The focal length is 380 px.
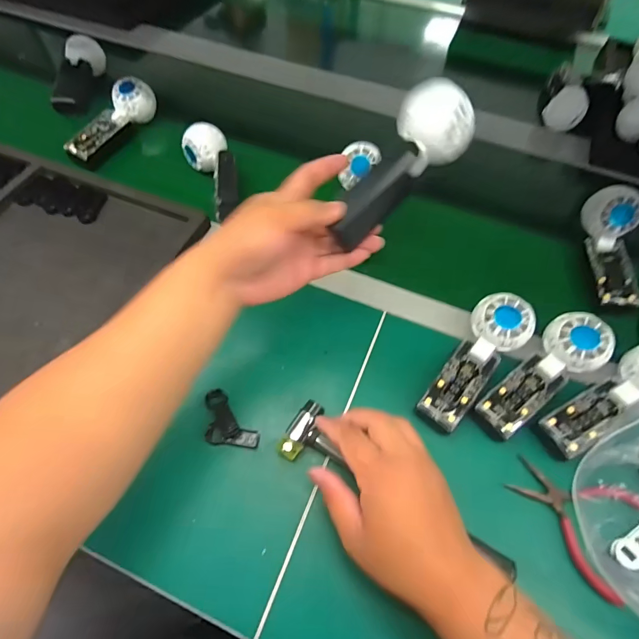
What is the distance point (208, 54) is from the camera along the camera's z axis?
0.848 meters

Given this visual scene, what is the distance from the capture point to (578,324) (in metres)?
0.401

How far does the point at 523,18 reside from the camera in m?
0.877

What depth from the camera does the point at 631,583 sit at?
33.1cm

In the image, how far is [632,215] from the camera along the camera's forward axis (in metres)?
0.474

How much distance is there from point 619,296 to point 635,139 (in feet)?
1.066

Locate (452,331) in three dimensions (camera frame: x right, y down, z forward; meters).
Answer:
(0.168, 0.015, 0.480)

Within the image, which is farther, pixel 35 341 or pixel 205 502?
pixel 35 341

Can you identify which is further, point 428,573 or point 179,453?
point 179,453

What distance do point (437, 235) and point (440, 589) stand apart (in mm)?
486

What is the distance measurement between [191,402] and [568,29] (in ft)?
3.553

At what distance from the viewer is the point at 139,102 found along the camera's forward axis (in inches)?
24.55

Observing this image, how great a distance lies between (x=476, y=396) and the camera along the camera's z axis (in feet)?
1.297

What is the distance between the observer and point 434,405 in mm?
390

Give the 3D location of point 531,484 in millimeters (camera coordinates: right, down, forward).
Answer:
(209, 163, 376)

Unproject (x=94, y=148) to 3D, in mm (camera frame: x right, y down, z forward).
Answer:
(-351, -265, 593)

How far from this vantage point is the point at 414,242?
0.628 meters

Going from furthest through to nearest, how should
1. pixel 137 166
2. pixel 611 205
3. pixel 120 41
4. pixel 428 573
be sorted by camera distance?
pixel 120 41 → pixel 137 166 → pixel 611 205 → pixel 428 573

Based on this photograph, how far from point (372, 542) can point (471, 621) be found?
0.249 feet

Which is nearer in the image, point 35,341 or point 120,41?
point 35,341

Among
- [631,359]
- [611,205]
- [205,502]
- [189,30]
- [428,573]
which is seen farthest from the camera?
[189,30]

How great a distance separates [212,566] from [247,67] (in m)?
0.946

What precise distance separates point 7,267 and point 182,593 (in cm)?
43.5
